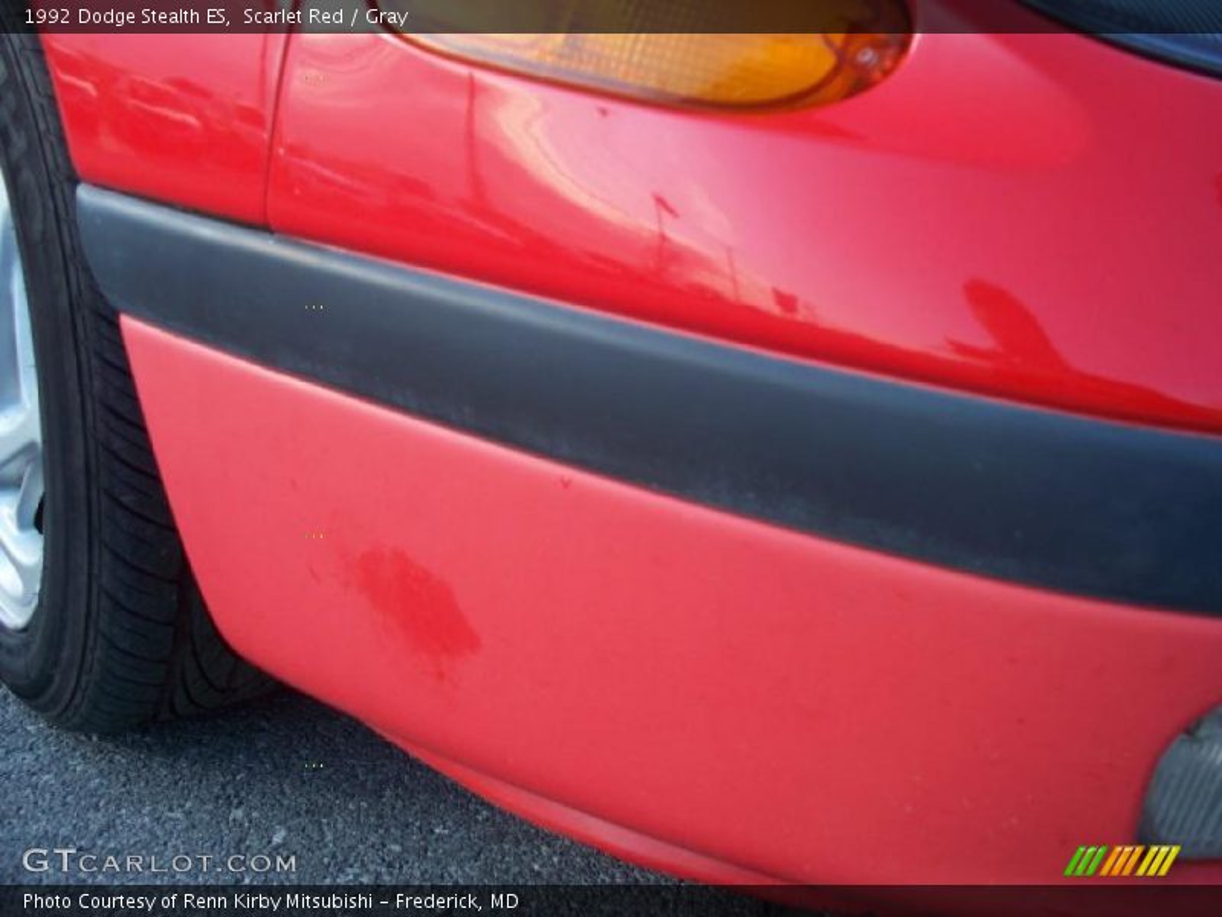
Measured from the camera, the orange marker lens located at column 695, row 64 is 0.983 meters away.
